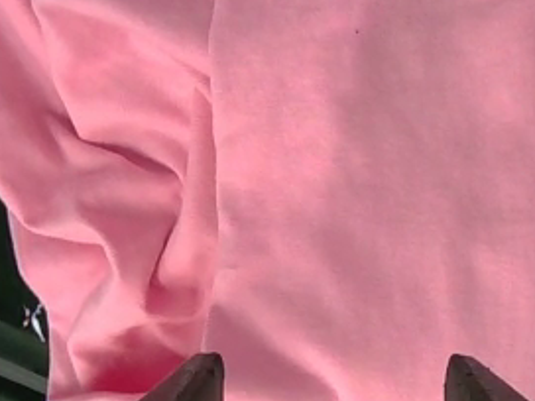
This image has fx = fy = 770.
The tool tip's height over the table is 11 centimetres.
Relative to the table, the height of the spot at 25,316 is 0 centimetres.
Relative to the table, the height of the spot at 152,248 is 2 centimetres.
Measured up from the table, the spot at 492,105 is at 2 centimetres.
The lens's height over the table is 22 centimetres.
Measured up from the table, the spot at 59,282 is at 2 centimetres.
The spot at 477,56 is 2 centimetres above the table.
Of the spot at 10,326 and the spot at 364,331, the spot at 364,331 is higher.
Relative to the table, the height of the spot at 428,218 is 4 centimetres.
